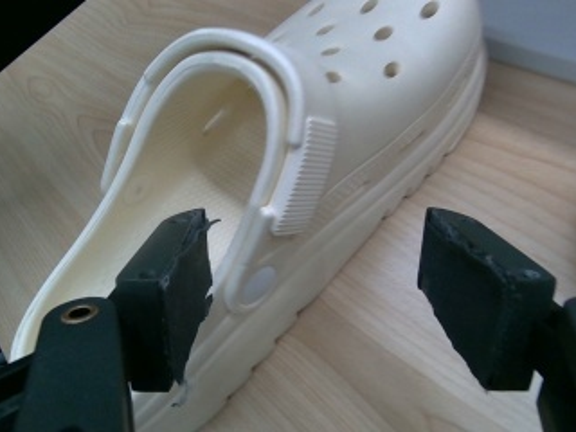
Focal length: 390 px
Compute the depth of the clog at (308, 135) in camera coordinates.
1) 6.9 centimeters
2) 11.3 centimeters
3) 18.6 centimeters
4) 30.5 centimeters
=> 2
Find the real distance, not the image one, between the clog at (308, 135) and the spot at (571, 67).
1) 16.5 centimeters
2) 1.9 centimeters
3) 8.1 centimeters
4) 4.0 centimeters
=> 1
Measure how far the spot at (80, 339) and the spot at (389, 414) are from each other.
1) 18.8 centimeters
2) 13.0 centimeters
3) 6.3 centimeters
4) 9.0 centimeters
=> 2
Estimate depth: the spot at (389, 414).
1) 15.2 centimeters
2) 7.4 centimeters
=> 1
